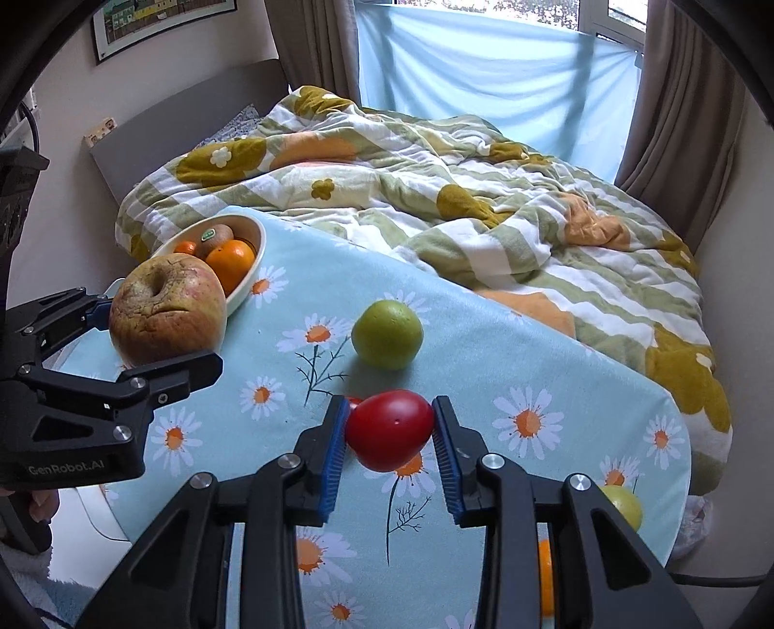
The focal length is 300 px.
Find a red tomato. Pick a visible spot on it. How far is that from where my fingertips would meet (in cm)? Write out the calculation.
Where the fingertips would meet: at (389, 412), depth ≈ 12.9 cm
Red tomato: at (391, 424), depth ≈ 10.4 cm
Forward = object depth - fingertip depth = 10.4 - 12.9 = -2.5 cm
Right of the fingertips ≈ 0.0 cm
Down from the fingertips ≈ -0.3 cm
Straight-line distance = √(forward² + right² + down²) = √((-2.5)² + 0.0² + (-0.3)²) = 2.5 cm
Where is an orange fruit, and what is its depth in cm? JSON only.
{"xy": [232, 258], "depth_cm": 25.7}
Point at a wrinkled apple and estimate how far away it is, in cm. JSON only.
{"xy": [168, 311], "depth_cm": 10.6}
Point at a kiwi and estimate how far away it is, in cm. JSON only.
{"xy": [213, 236], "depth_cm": 29.4}
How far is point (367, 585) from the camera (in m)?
0.146
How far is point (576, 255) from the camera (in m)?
0.579
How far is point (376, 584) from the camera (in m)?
0.146
